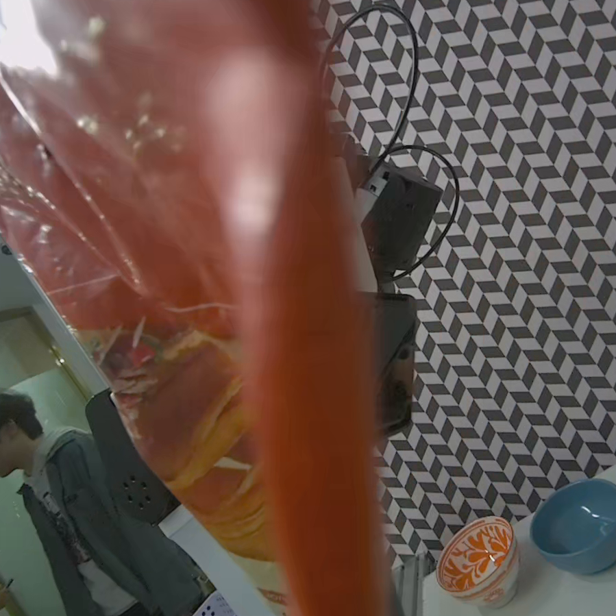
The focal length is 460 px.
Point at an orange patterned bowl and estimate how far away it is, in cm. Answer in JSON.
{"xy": [484, 539], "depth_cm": 59.6}
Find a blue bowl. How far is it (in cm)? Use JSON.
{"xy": [580, 522], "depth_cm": 55.4}
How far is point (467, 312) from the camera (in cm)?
66.6
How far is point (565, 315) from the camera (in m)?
0.636
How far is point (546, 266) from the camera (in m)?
0.632
